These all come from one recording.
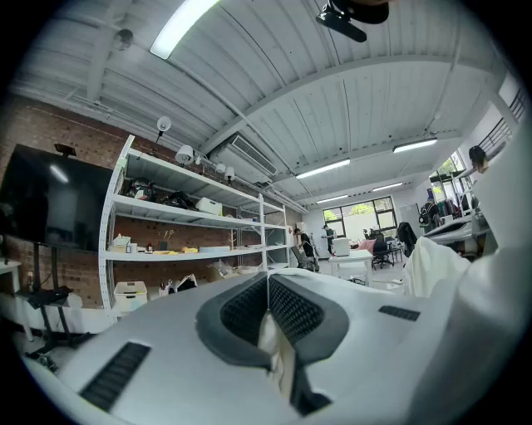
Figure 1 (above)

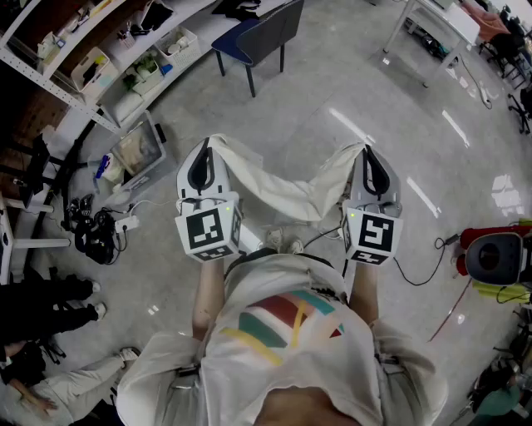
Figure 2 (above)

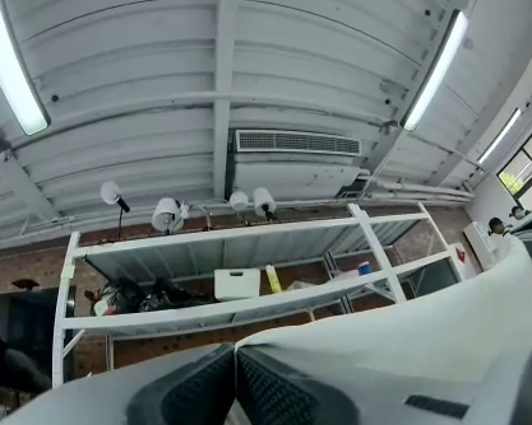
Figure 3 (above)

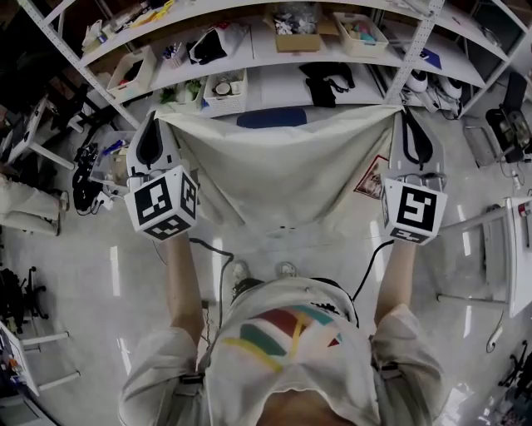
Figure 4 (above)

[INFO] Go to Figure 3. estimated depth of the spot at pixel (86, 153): 126 cm
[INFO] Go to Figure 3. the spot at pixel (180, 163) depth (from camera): 174 cm
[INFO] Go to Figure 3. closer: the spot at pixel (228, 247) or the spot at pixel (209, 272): the spot at pixel (228, 247)
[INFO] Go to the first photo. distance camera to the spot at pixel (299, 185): 395 cm
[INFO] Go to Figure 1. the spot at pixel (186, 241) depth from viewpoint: 157 cm
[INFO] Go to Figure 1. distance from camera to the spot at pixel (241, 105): 136 cm
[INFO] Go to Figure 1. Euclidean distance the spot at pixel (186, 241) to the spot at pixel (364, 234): 497 cm
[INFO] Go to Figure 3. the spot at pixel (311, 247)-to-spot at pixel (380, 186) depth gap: 73 cm
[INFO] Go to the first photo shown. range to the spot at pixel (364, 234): 363 cm
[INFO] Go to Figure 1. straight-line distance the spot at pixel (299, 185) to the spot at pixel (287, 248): 217 cm
